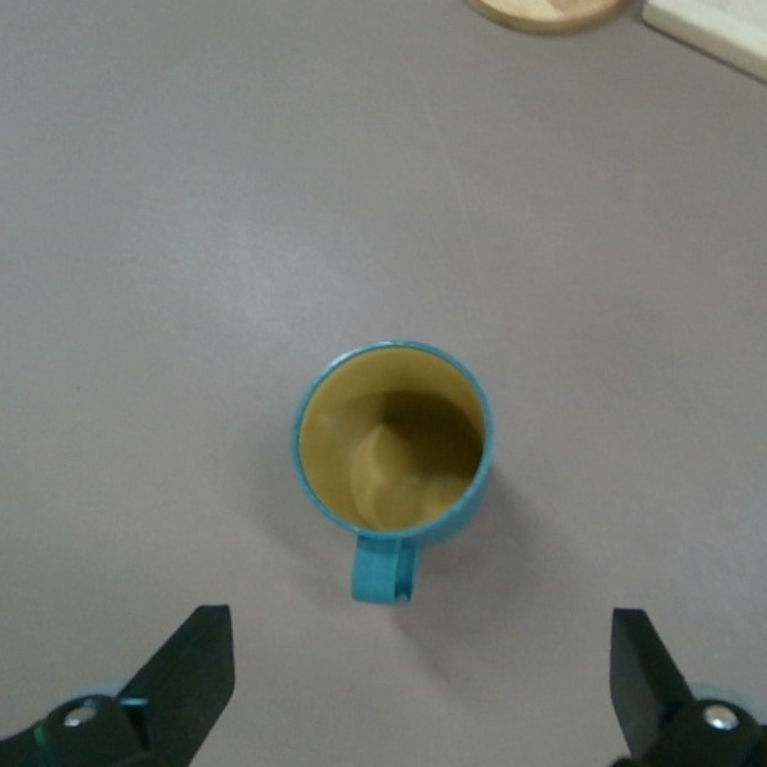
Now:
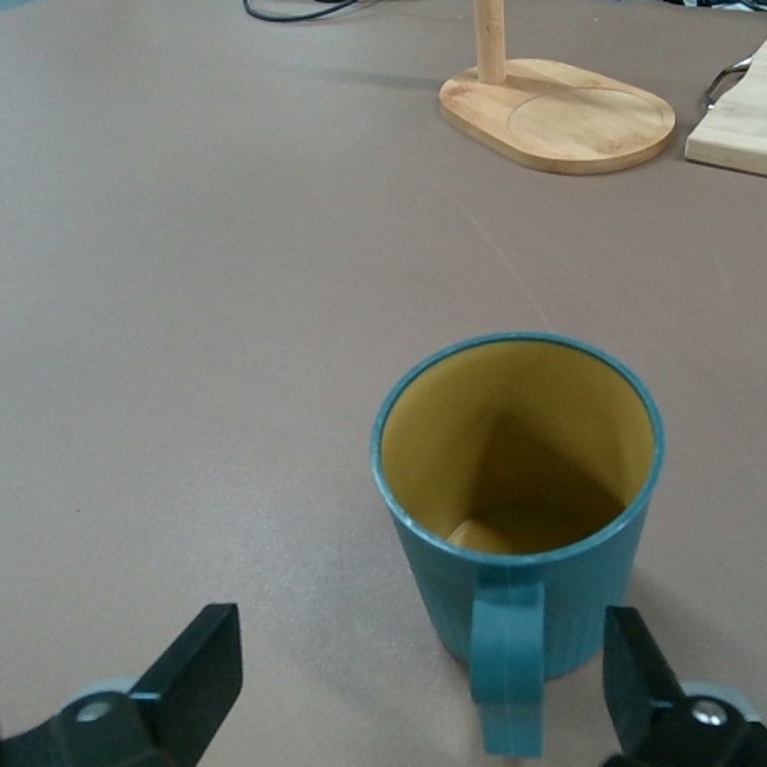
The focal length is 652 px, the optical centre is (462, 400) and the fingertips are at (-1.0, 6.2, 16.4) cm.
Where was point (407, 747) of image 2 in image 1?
[329, 584]
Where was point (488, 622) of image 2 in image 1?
[363, 564]
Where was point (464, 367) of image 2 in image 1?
[362, 360]
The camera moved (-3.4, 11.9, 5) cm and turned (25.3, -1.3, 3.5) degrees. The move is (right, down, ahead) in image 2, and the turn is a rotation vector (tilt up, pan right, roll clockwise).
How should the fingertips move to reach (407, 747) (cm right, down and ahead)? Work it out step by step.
Match in image 1: (329, 584)
Lens distortion: small
Corrected for the turn = (329, 584) rotated by (-25.3, 1.3, -3.5) degrees = (335, 977)
Shift in y = 977 - 747 = 230 px
Pixels from centre = 977 - 400 = 577 px
Depth = (focal length * move down - pixels from centre * move ahead) / shift = (652 * 11.9 - 577 * 5) / 230 = (7758.8 - 2885) / 230 = 4873.8 / 230 = 21.2 cm
Right of the camera = (x - centre x) * depth / focal length = (407 - 462) * 21.2 / 652 = -1.8 cm
Down from the camera = (y - centre y) * depth / focal length = (747 - 400) * 21.2 / 652 = 11.3 cm
From the fingertips = (right, down, depth) - fingertips = (-1.8, 11.3, 21.2) - (-1.0, 6.2, 16.4) = (-0.8, 5.1, 4.8) cm
Is that point where the fingertips would close? no
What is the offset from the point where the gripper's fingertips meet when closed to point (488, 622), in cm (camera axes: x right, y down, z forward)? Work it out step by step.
Match in image 1: (363, 564)
Lens distortion: small
Corrected for the turn = (363, 564) rotated by (-25.3, 1.3, -3.5) degrees = (378, 942)
Shift in y = 942 - 622 = 320 px
Pixels from centre = 942 - 400 = 542 px
Depth = (focal length * move down - pixels from centre * move ahead) / shift = (652 * 11.9 - 542 * 5) / 320 = (7758.8 - 2710) / 320 = 5048.8 / 320 = 15.8 cm
Right of the camera = (x - centre x) * depth / focal length = (488 - 462) * 15.8 / 652 = 0.6 cm
Down from the camera = (y - centre y) * depth / focal length = (622 - 400) * 15.8 / 652 = 5.4 cm
From the fingertips = (right, down, depth) - fingertips = (0.6, 5.4, 15.8) - (-1.0, 6.2, 16.4) = (1.6, -0.8, -0.6) cm
Is that point where the fingertips would close? yes
